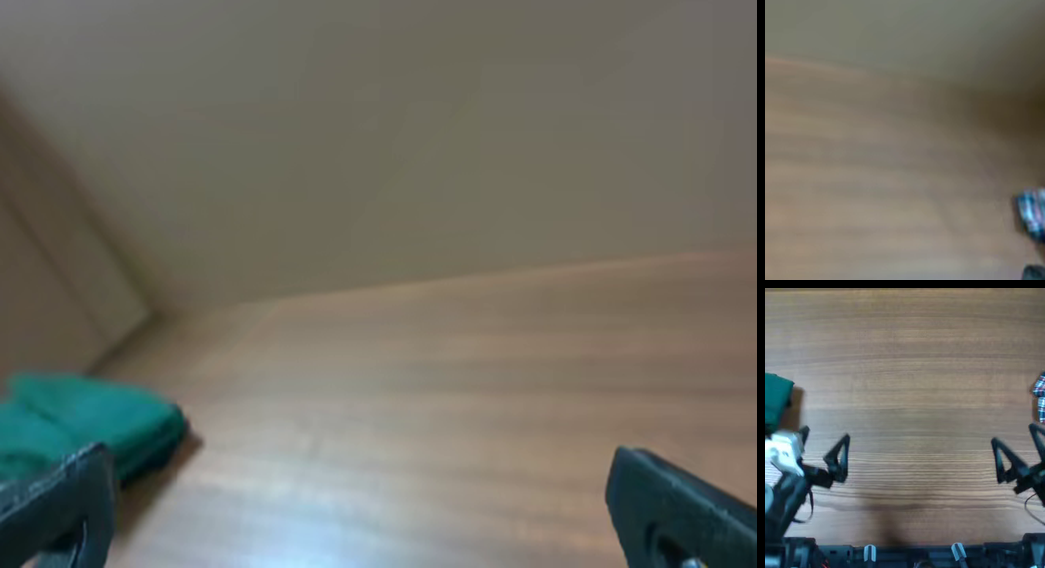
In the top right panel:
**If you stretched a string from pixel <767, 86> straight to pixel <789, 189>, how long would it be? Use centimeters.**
Approximately 19.1 cm.

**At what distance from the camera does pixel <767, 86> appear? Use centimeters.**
Approximately 60.5 cm.

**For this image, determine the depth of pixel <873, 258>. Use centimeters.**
Close to 46.8 cm.

